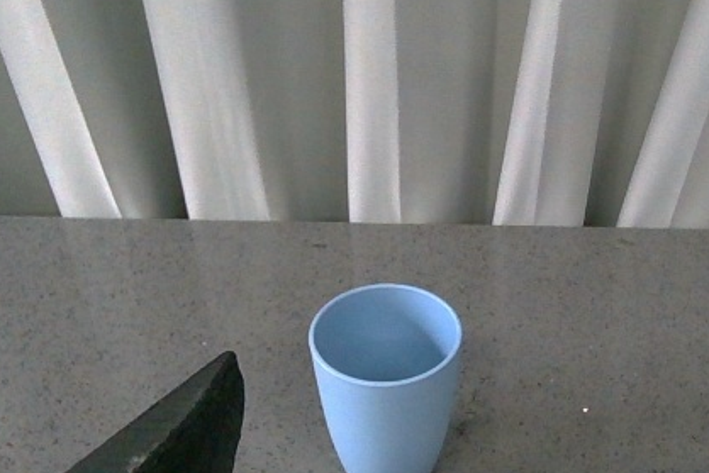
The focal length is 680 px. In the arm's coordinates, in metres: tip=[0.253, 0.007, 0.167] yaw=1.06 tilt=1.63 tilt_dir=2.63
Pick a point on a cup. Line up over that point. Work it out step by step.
Cup: pixel (387, 395)
Spot straight below the gripper: below the image
Offset right in the image: about -0.036 m
Offset up in the image: about 0.168 m
Image right, in the arm's axes = (cos(yaw), sin(yaw)) = (cos(1.06), sin(1.06)) = (0.489, 0.872)
Image up, in the arm's axes = (-sin(yaw), cos(yaw)) = (-0.872, 0.489)
Move = offset right * image right + offset up * image up = -0.036 * (0.489, 0.872) + 0.168 * (-0.872, 0.489) = (-0.164, 0.051) m
New position = tip + move = (0.253, 0.007) + (-0.164, 0.051) = (0.089, 0.058) m
Length of the move = sqrt((-0.164)^2 + 0.051^2) = 0.172 m
Lined up already (within 0.02 m)? 0.172 >= 0.02, so no
